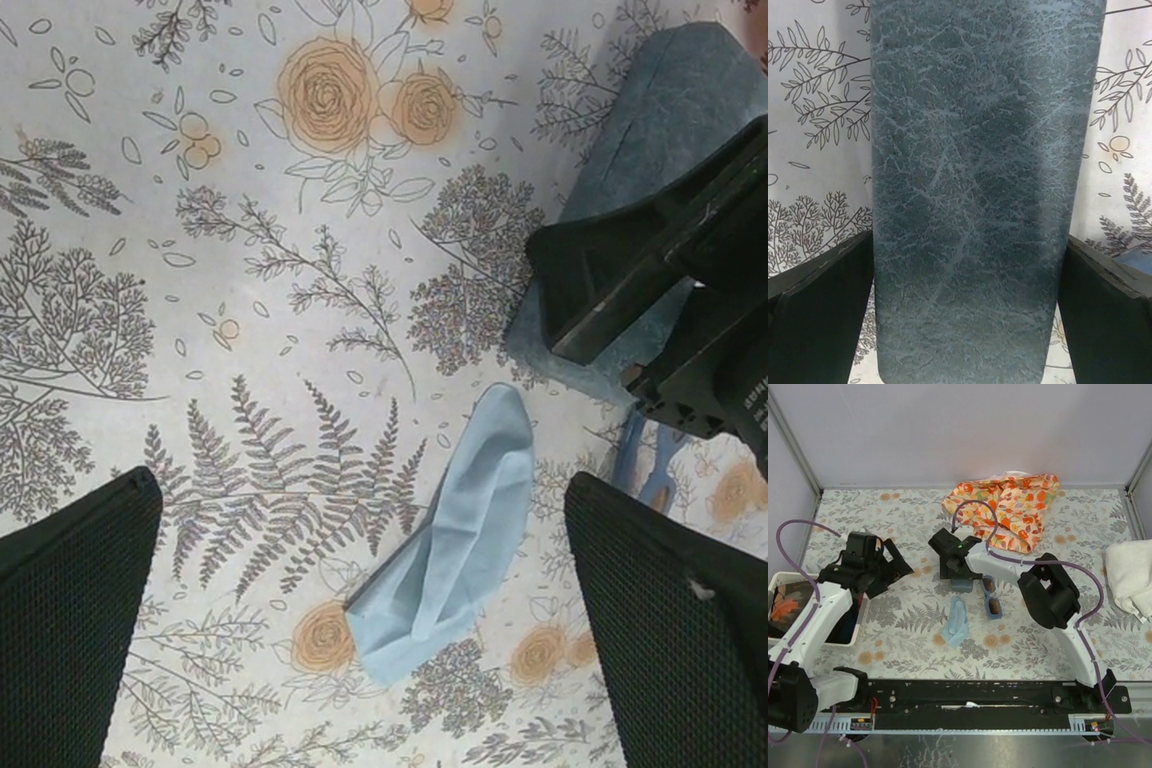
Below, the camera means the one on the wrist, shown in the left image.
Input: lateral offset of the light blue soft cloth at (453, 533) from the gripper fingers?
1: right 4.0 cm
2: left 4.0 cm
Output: 1
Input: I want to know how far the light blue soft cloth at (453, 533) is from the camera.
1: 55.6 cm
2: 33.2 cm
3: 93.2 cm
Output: 2
